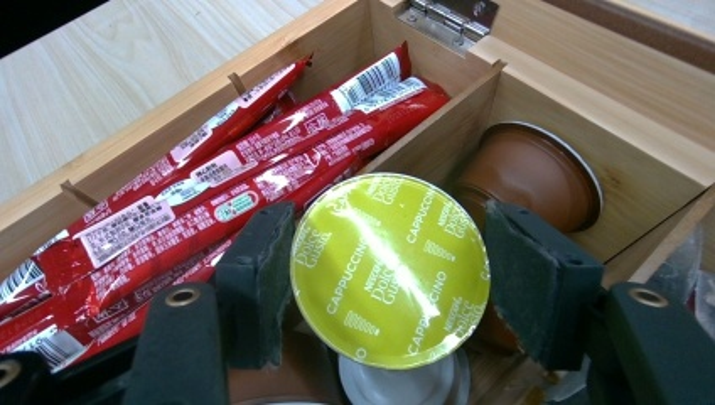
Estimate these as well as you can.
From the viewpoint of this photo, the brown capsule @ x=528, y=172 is 12.5 centimeters away.
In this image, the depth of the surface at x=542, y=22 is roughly 12.0 centimeters.
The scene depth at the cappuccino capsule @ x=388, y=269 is 8.2 centimeters.
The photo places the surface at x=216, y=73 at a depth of 14.3 centimeters.
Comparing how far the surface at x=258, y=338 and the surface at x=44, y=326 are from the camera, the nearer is the surface at x=258, y=338.
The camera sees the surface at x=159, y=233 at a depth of 10.5 centimeters.
